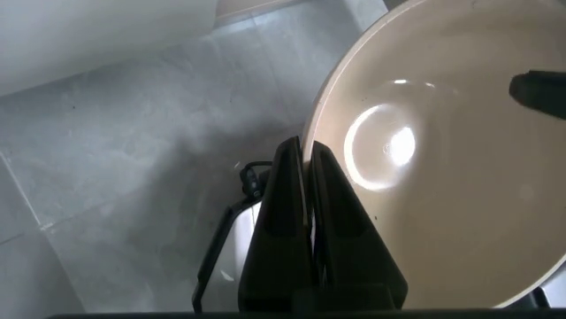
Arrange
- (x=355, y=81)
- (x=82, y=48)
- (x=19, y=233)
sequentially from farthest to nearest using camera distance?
(x=19, y=233) > (x=82, y=48) > (x=355, y=81)

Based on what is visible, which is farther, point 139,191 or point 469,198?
point 139,191

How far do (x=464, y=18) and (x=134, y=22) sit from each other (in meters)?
0.395

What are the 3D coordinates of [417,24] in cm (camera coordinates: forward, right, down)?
(12.3, 5.9, -5.9)

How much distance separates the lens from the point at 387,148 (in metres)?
0.167

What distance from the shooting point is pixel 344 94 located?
5.44 inches

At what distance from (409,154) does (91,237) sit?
61.6cm

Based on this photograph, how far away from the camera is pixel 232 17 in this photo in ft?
1.715

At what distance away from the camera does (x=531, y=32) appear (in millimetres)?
125

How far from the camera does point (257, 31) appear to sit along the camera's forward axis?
0.648 metres

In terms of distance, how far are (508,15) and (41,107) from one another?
2.224 feet

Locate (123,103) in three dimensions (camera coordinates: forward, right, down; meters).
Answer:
(0.569, -0.313, -0.117)

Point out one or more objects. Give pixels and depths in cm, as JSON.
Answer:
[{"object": "grey floor tiles", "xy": [133, 133], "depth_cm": 57.6}]

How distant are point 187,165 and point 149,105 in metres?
0.141

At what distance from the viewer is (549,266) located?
133 millimetres

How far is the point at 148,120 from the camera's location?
58.4cm

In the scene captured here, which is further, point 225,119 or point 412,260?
point 225,119

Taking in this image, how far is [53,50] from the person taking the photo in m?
0.362
